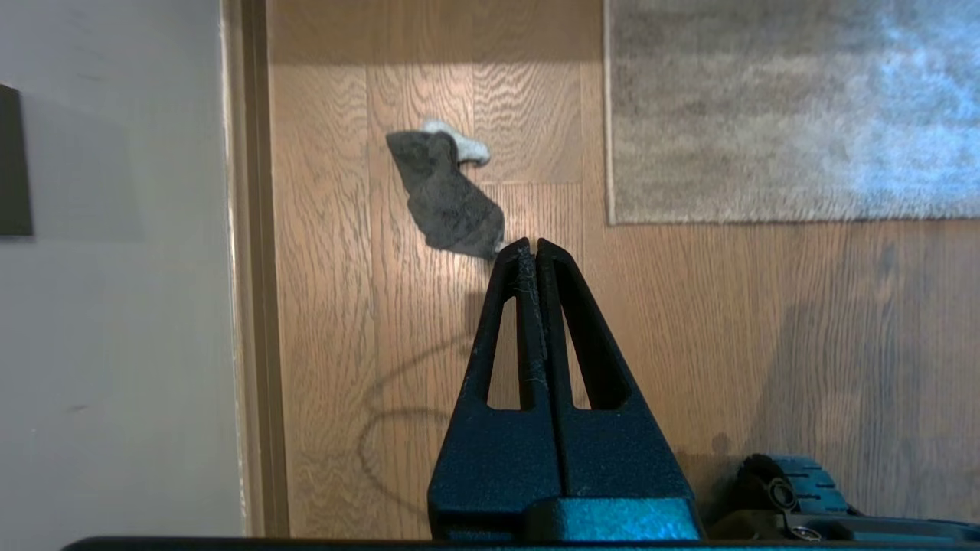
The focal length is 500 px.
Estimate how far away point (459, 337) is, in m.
0.611
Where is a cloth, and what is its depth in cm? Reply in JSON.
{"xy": [447, 196], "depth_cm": 52.5}
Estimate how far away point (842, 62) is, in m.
0.580
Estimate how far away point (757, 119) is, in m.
0.583
